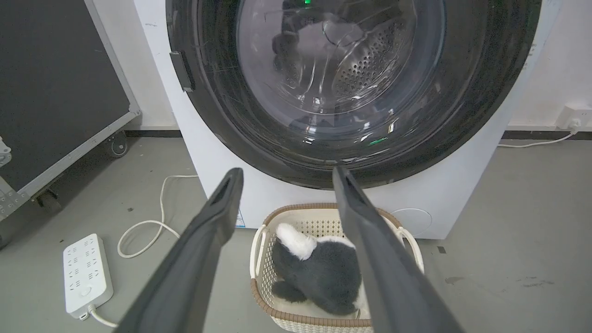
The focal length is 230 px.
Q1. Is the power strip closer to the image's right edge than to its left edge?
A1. No

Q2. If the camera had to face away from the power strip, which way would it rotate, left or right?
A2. Right

